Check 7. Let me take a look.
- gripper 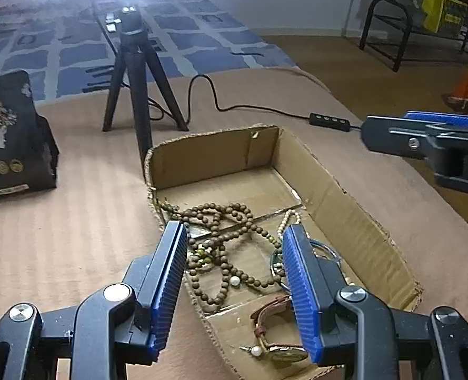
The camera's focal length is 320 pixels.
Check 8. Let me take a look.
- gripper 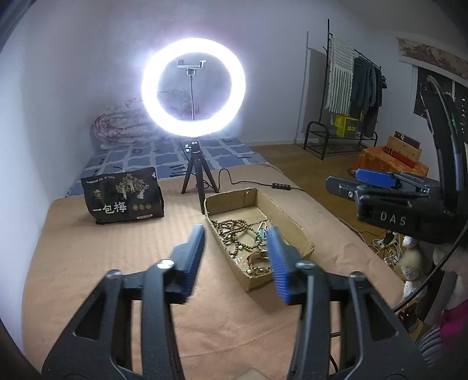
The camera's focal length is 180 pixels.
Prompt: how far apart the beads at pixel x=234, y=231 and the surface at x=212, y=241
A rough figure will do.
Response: 6 cm

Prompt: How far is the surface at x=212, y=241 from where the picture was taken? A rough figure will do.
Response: 42 cm

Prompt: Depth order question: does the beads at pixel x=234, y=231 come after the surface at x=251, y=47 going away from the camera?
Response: no

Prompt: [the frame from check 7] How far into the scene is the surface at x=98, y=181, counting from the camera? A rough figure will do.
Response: 37 cm

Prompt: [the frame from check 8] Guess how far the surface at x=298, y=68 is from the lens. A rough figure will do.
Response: 172 cm

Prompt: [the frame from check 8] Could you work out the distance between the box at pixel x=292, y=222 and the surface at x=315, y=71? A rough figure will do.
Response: 228 cm

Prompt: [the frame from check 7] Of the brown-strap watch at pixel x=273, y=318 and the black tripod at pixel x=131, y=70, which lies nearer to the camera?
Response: the brown-strap watch

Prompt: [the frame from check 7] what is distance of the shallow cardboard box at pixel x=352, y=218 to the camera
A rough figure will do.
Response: 30 cm

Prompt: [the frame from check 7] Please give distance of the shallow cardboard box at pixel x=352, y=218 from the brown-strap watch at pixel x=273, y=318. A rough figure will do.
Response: 12 cm

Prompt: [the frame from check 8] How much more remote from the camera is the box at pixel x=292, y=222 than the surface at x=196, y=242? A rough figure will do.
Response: 30 cm

